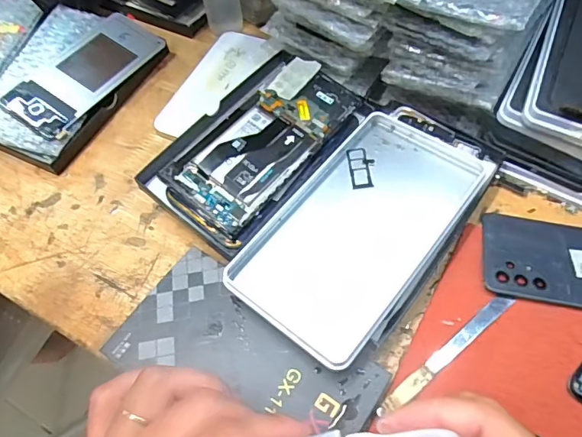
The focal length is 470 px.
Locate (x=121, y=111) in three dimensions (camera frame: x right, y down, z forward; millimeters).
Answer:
(-159, -100, 437)

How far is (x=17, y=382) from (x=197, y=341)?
453mm

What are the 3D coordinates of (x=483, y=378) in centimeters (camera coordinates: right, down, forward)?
(12.6, 10.4, 30.5)

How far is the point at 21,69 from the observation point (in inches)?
16.42

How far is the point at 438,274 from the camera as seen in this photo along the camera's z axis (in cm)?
34.5

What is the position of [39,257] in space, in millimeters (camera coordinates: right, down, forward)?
(-196, 30, 365)

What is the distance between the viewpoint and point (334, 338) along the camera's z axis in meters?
0.284

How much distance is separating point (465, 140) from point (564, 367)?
0.577 ft

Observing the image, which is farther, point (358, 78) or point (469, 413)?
point (358, 78)

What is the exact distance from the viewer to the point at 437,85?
361 mm

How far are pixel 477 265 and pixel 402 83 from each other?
15.6 cm

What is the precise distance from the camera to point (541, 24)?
372mm

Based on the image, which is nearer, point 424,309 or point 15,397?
point 424,309

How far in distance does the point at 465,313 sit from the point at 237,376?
0.161 m

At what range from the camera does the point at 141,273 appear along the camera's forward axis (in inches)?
14.06

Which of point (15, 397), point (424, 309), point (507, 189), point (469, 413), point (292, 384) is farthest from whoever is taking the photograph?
point (15, 397)

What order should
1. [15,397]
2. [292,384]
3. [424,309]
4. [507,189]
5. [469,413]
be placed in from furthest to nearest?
[15,397]
[507,189]
[424,309]
[292,384]
[469,413]

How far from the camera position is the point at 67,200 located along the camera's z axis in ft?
1.287

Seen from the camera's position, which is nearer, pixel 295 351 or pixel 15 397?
pixel 295 351

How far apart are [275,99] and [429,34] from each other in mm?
125

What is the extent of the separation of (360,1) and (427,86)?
0.082 meters

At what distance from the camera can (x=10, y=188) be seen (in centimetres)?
39.6

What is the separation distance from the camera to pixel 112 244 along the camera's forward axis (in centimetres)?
36.7
